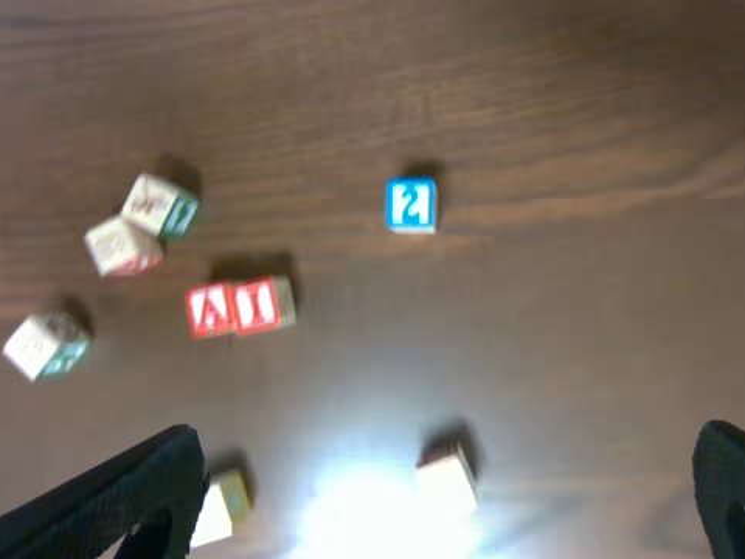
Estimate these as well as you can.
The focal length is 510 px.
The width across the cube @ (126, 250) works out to 38 mm.
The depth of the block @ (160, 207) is 329 mm.
